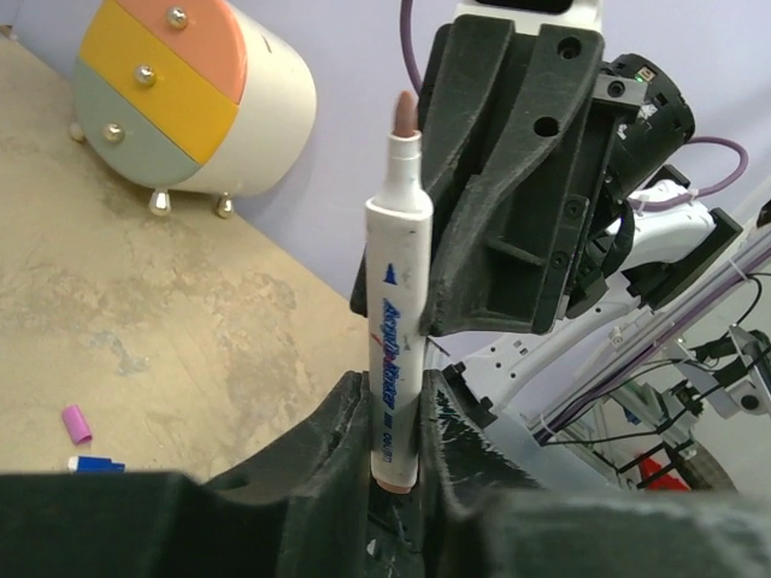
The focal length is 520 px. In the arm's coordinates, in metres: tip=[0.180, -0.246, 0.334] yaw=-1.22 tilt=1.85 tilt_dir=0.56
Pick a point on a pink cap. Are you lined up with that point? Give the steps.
Pink cap: pixel (77, 428)
Going straight down, the gripper lands at: (398, 378)
Gap right in the picture ~ -0.091 m
Gap up in the picture ~ 0.185 m, after correcting for the viewing angle (in raw pixels, the point is below the landing spot)
Picture right, in the arm's axes = (cos(yaw), sin(yaw)) = (cos(-1.22), sin(-1.22)) = (0.344, -0.939)
Picture up, in the arm's axes = (-sin(yaw), cos(yaw)) = (0.939, 0.344)
Move = gap right * picture right + gap up * picture up = -0.091 * (0.344, -0.939) + 0.185 * (0.939, 0.344) = (0.142, 0.149) m
New position = tip + move = (0.180, -0.246) + (0.142, 0.149) = (0.322, -0.097) m
Length of the move = sqrt(0.142**2 + 0.149**2) = 0.206 m
Lined up (within 0.02 m)? 0.206 >= 0.02, so no
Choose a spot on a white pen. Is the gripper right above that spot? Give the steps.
White pen: pixel (400, 210)
Going straight down, the gripper lands at: (398, 378)
Gap right in the picture ~ -0.033 m
Gap up in the picture ~ -0.024 m, after correcting for the viewing angle (in raw pixels, the point is above the landing spot)
Picture right, in the arm's axes = (cos(yaw), sin(yaw)) = (cos(-1.22), sin(-1.22)) = (0.344, -0.939)
Picture up, in the arm's axes = (-sin(yaw), cos(yaw)) = (0.939, 0.344)
Move = gap right * picture right + gap up * picture up = -0.033 * (0.344, -0.939) + (-0.024) * (0.939, 0.344) = (-0.034, 0.023) m
New position = tip + move = (0.180, -0.246) + (-0.034, 0.023) = (0.146, -0.223) m
Length of the move = sqrt((-0.034)**2 + 0.023**2) = 0.041 m
Lined up (within 0.02 m)? 0.041 >= 0.02, so no
